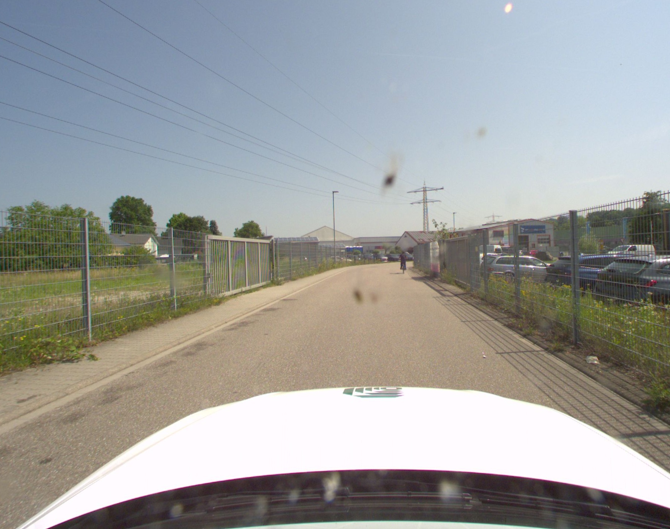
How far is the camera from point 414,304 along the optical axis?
10304mm

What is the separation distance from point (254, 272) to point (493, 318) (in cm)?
1007

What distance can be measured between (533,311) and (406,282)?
10.6m

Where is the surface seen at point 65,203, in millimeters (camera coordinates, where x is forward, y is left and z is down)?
(37209, 25754, -5839)

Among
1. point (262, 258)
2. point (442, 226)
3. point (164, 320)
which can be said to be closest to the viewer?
point (164, 320)

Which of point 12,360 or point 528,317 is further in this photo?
point 528,317

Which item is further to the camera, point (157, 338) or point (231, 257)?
point (231, 257)

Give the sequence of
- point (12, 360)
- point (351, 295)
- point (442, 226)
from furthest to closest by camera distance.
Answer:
point (442, 226)
point (351, 295)
point (12, 360)

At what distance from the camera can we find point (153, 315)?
8.06 metres

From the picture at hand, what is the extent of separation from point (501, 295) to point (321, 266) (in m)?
19.5

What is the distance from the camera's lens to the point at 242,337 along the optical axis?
6757 mm

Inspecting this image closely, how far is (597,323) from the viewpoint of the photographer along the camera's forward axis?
491 cm

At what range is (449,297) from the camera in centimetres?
1158

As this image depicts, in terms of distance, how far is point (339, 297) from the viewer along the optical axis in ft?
40.2

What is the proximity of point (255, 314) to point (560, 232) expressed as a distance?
6.94m

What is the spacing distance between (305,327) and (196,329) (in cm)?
210

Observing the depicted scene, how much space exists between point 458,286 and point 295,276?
906 centimetres

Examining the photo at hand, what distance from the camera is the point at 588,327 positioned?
5118 mm

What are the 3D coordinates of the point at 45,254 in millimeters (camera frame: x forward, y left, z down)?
(35235, 25924, -1000)

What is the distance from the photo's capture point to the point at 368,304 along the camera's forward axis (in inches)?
415

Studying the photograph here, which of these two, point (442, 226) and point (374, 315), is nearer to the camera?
point (374, 315)

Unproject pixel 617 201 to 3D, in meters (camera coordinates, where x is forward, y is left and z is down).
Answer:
(4.22, -3.57, -0.78)

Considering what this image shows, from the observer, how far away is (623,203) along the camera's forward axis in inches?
161
